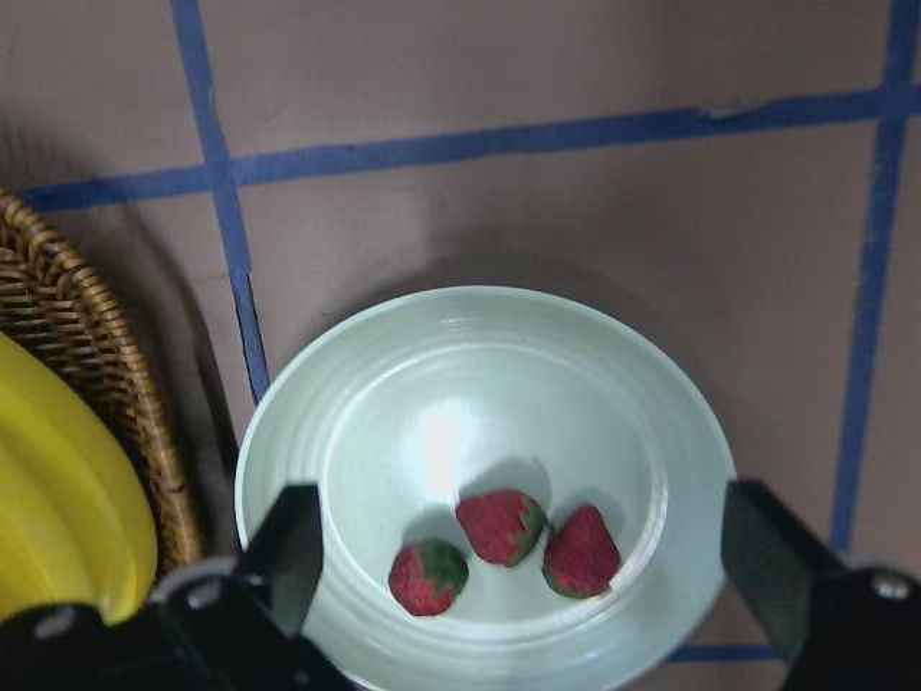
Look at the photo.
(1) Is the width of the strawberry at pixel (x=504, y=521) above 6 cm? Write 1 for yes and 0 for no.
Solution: 0
